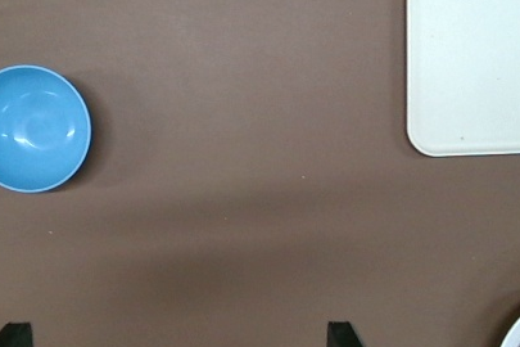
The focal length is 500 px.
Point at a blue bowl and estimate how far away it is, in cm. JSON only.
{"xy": [27, 129], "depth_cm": 56.1}
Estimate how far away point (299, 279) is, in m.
0.583
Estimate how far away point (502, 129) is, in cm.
56.3
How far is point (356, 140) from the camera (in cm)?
56.9
